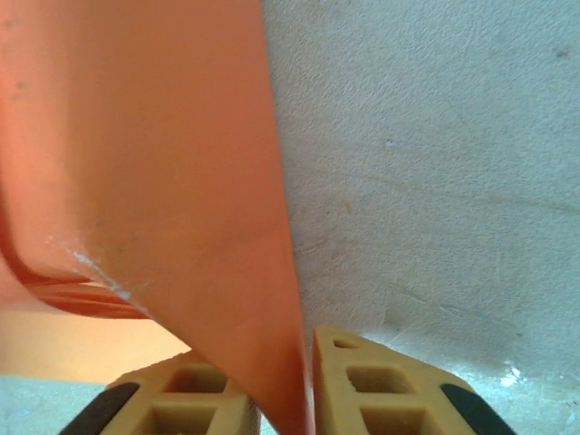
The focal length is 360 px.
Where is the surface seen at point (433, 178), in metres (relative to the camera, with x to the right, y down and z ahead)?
(0.039, -0.010, 0.094)

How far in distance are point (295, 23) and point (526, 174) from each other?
7.3 centimetres

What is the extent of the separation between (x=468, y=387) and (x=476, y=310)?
3.8 centimetres

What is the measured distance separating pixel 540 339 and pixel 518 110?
59 millimetres

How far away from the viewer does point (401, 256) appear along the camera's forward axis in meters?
0.100

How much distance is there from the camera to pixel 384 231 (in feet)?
0.331

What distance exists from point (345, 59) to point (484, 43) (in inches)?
1.33

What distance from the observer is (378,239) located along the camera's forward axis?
102 mm

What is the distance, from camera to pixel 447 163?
0.093m

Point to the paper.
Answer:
[153, 153]

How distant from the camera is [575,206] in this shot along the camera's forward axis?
0.085m

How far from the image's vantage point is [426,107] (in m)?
0.092

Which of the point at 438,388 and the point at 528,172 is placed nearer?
the point at 438,388

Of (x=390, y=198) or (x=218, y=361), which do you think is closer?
(x=218, y=361)

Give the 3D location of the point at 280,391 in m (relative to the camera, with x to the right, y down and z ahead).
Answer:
(-0.002, 0.040, 0.081)

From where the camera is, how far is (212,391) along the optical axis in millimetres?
74

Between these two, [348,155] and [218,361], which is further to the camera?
[348,155]

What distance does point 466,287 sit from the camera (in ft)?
0.314
